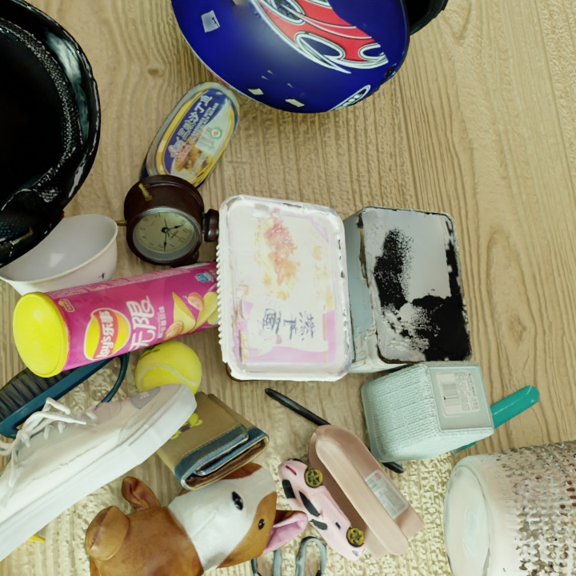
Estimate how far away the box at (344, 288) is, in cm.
79.8
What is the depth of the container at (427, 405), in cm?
77.4
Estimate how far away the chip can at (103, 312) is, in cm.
67.8
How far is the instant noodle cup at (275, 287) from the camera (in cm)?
71.1
